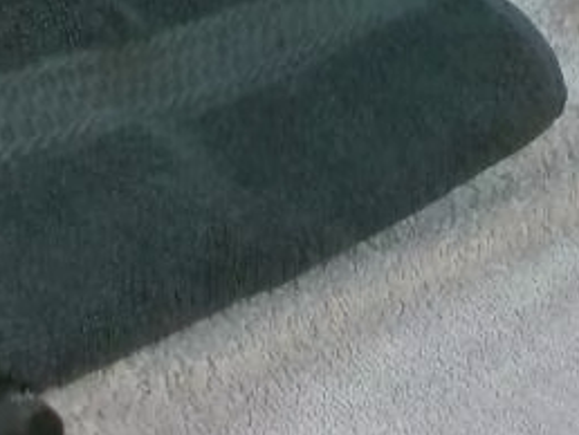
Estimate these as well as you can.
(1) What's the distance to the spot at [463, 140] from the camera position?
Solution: 46.4 cm.
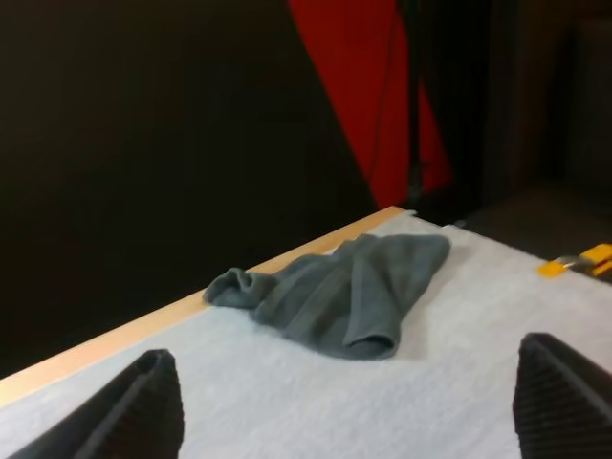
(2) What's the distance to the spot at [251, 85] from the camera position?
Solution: 127.6 cm.
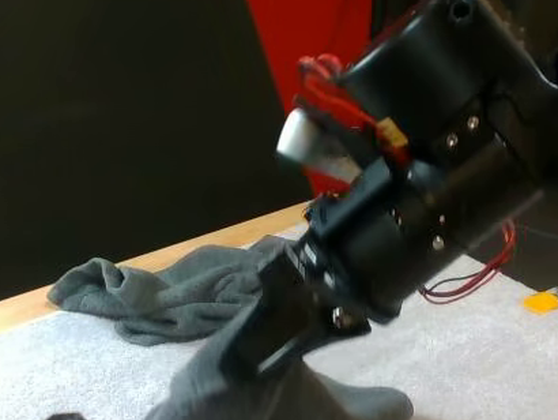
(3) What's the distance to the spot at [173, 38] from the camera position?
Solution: 135.0 cm.
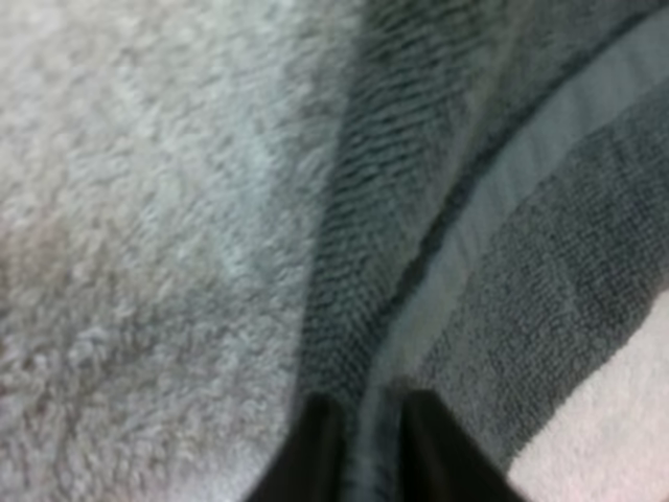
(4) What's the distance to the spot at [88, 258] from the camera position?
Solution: 9.7 cm.
